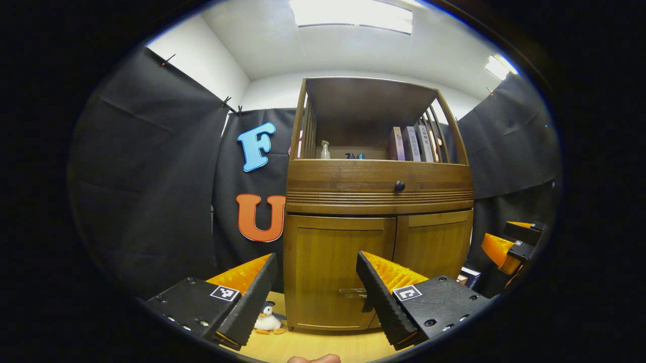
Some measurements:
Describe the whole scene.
A wooden cabinet with an open shelf, a drawer and two doors stands in a room with dark sheets hung over the walls. Some books stand on the shelf, and large letters hang to the left of the cabinet. The gripper's jaws reach in from the bottom of the view, and a penguin toy sits on the floor.

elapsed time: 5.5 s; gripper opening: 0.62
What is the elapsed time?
5.5 s

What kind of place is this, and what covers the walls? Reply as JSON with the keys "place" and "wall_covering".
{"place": "indoor room", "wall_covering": "black sheets"}

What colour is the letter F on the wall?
Light blue

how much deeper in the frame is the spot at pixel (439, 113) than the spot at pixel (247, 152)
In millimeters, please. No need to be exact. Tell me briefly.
Looks like 137 mm.

